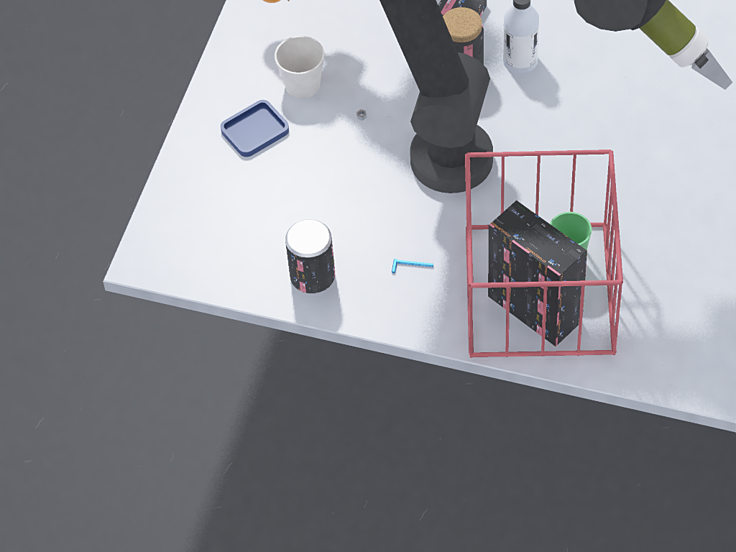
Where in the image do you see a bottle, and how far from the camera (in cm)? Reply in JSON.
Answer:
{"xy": [520, 37], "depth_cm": 363.1}

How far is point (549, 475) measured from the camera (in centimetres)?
407.1

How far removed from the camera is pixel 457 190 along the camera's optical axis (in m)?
3.56

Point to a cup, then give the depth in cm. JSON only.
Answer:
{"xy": [300, 65], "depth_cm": 371.7}

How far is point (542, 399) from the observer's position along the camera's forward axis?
4.17m

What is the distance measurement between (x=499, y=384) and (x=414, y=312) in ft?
2.60

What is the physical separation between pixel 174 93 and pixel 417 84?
1335 millimetres

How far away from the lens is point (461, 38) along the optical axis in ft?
11.80

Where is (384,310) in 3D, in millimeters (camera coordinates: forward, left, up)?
(3440, -26, -56)

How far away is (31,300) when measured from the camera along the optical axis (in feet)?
14.29

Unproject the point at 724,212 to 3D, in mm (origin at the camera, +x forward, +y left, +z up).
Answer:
(3522, -585, 104)

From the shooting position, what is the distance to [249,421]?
4.17m

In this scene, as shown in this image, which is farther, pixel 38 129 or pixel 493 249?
pixel 38 129

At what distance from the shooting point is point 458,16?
3621 mm

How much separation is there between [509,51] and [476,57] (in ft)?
0.22

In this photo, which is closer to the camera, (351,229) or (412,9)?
(412,9)

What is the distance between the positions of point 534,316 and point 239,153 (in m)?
0.61

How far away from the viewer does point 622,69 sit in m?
3.71

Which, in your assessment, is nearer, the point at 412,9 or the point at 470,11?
the point at 412,9
